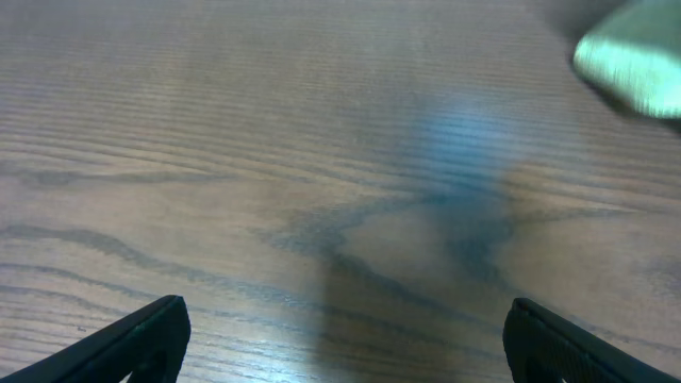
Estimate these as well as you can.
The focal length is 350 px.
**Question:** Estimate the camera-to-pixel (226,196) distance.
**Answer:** 0.227 metres.

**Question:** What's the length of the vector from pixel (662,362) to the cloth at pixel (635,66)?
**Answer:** 0.173 metres.

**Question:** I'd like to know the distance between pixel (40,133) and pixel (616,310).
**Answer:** 0.398 metres.

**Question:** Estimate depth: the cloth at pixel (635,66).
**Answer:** 0.216 metres.

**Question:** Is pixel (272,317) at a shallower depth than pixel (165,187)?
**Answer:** Yes.

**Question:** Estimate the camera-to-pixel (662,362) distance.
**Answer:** 0.173 metres.

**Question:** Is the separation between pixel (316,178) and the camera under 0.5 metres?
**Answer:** Yes.

